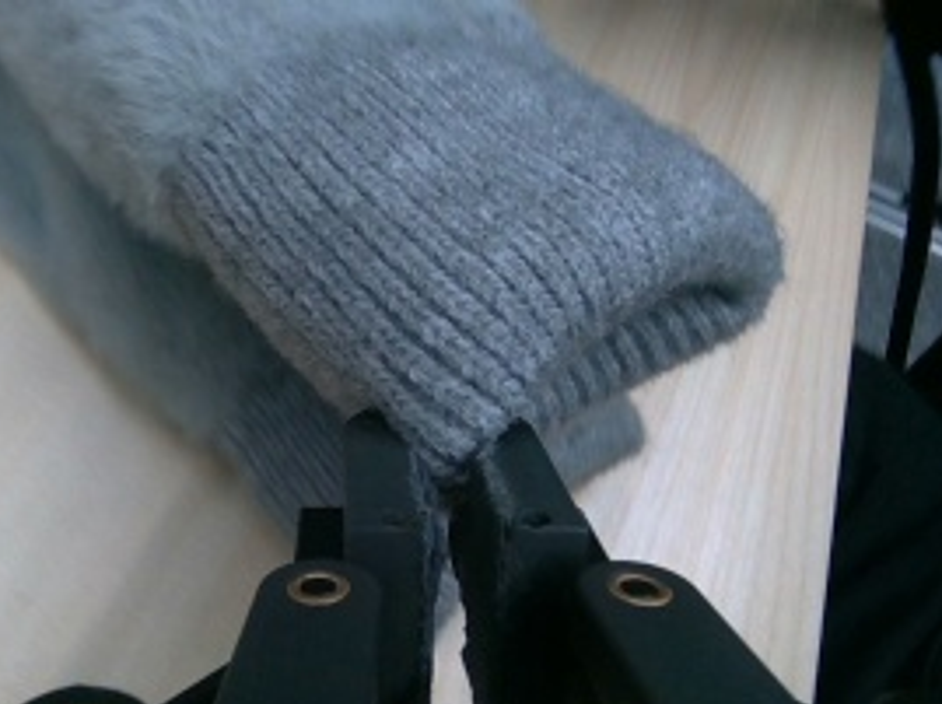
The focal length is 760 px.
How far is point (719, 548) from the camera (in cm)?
19.1
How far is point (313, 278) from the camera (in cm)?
11.2
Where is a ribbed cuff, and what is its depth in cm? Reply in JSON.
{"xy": [463, 225], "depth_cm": 10.7}
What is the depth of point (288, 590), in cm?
7.2
